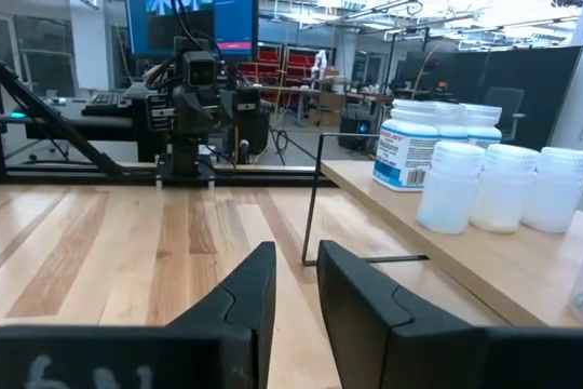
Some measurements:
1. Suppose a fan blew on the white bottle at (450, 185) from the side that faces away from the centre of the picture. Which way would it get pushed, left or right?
left
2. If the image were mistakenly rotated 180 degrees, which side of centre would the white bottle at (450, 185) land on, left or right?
left
